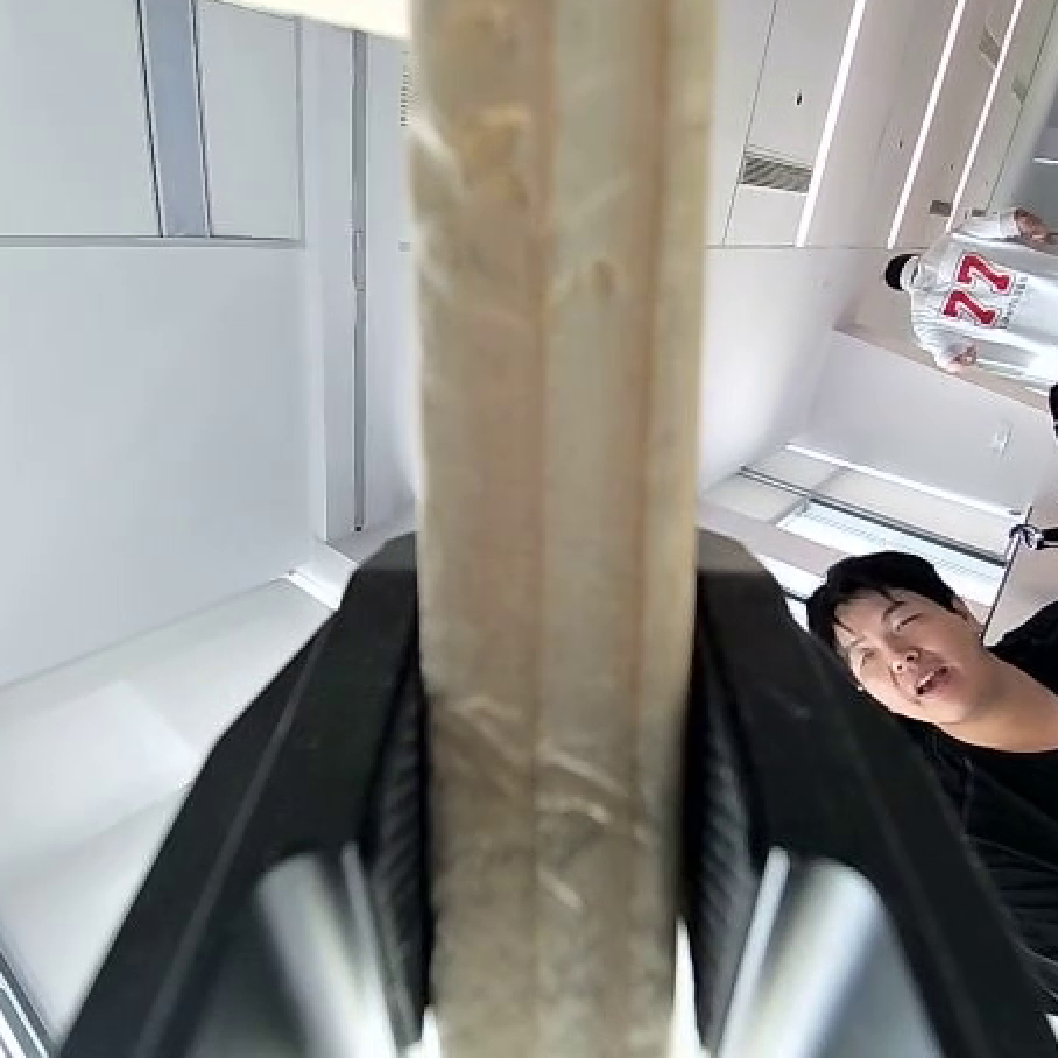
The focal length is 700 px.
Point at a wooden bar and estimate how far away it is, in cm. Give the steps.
Position in the image: (560, 50)
Edge pixels: (422, 498), (693, 498)
Size in pixels = 693 - 422 = 271 px
Real size: about 2.4 cm
Depth = focal length * real size / size in pixels = 700 * 2.4 / 271 = 6.2 cm
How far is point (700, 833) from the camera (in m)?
0.07
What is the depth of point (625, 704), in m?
0.06
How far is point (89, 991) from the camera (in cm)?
4.7
